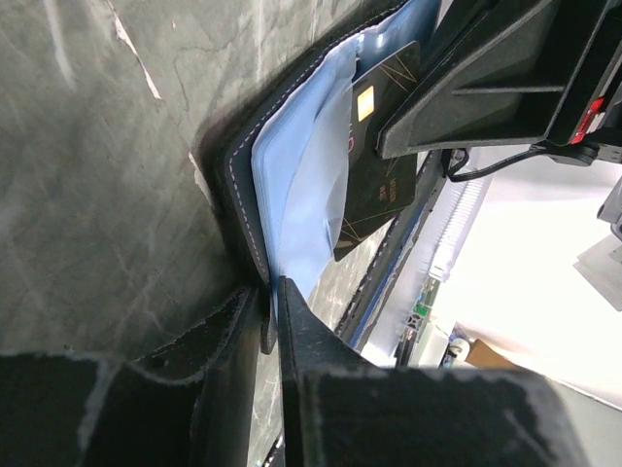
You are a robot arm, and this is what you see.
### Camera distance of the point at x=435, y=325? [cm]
109.3 centimeters

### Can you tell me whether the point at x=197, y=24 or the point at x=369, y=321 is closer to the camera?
the point at x=197, y=24

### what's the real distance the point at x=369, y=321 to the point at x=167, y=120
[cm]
32.2 centimeters

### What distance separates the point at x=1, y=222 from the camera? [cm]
6.3 centimeters

